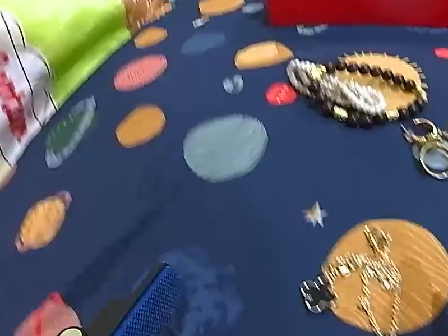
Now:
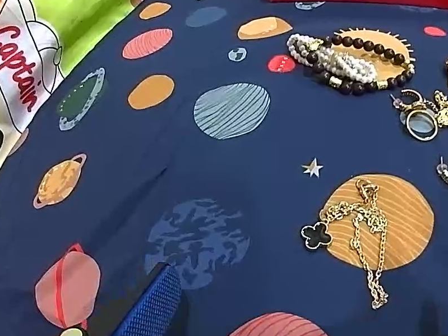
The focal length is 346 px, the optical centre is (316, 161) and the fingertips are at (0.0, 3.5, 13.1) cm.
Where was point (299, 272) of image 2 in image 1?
out of view
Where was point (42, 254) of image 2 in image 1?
[23, 302]
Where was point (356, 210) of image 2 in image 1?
[365, 263]
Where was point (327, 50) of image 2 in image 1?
[330, 78]
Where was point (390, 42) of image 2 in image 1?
[399, 66]
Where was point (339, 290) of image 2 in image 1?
out of view
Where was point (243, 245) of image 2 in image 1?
[235, 306]
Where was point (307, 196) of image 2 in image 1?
[310, 249]
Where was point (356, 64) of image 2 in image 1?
[362, 93]
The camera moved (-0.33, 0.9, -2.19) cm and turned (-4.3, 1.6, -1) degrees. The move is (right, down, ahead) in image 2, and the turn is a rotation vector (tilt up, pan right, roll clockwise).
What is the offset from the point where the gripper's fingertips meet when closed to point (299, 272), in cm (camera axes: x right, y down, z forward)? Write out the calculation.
Same point in image 1: out of view, so can't triangulate
Estimated depth ~ 14.3 cm
Right of the camera ~ -0.7 cm
Down from the camera ~ 4.8 cm
From the fingertips = (right, down, depth) - fingertips = (-0.7, 4.8, 14.3) - (0.0, 3.5, 13.1) = (-0.7, 1.3, 1.2) cm
Is that point where the fingertips would close? maybe
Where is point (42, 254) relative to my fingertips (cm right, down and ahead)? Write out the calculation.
Same point in image 1: (23, 302)
Lens distortion: too large to triangulate
Estimated depth ~ 13.9 cm
Right of the camera ~ -14.9 cm
Down from the camera ~ 5.1 cm
From the fingertips = (right, down, depth) - fingertips = (-14.9, 5.1, 13.9) - (0.0, 3.5, 13.1) = (-14.9, 1.6, 0.8) cm
Is that point where the fingertips would close? no
